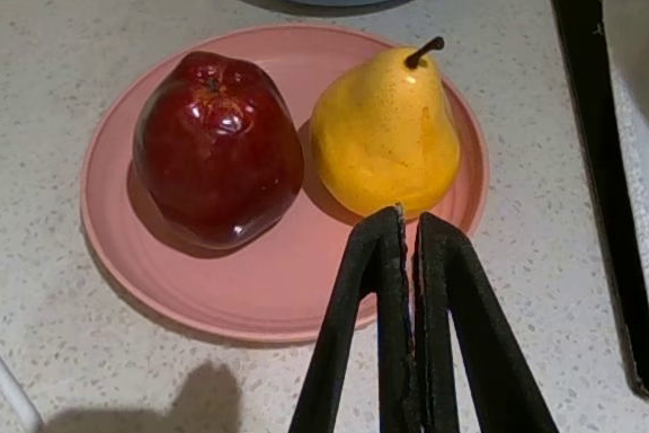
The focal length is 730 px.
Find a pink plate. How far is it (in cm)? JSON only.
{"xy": [249, 295], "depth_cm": 32.4}
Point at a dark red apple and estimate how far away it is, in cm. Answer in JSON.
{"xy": [219, 149], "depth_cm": 28.3}
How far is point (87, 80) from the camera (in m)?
0.405
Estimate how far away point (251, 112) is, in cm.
28.5
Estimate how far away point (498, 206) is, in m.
0.365
